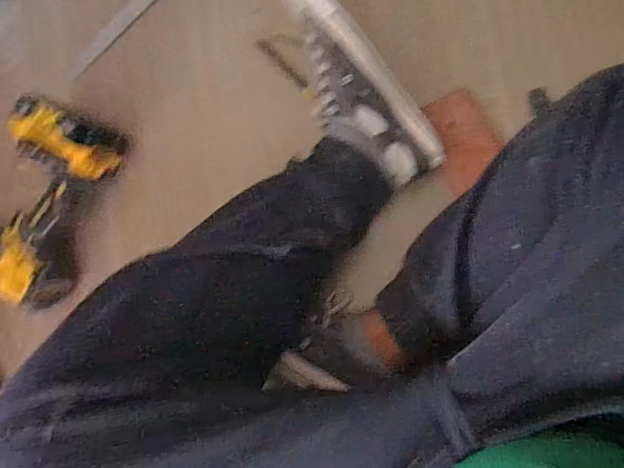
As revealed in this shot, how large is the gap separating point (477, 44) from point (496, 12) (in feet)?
0.175

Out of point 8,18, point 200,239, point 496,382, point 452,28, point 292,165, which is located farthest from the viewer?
point 8,18

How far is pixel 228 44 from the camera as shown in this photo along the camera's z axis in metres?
0.662

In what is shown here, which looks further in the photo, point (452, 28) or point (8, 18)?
point (8, 18)

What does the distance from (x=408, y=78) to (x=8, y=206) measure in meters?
0.639

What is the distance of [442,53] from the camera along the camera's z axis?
23.57 inches

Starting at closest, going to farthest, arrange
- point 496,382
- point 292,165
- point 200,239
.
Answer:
point 496,382 < point 200,239 < point 292,165

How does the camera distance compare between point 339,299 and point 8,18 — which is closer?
point 339,299

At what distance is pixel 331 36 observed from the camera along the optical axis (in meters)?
0.533

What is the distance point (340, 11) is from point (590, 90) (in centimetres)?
28.7

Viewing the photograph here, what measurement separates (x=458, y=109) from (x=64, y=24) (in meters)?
0.598

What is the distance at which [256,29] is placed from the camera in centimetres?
65.5

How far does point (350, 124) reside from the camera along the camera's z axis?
52.6 cm

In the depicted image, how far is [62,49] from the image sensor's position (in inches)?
29.11

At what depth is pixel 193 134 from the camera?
65.1 centimetres

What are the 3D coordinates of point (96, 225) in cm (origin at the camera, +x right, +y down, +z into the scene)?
(-28.4, -1.3, 66.0)

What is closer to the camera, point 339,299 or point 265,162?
point 339,299

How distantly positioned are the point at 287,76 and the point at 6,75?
1.417 feet

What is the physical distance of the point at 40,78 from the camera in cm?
74.1

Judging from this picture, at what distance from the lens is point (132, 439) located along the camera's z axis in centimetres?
39.2

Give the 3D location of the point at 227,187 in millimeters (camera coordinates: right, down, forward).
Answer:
(-112, -65, 655)

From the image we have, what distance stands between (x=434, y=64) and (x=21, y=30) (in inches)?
24.18

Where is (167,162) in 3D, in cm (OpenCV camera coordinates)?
(-19.3, -9.9, 65.6)
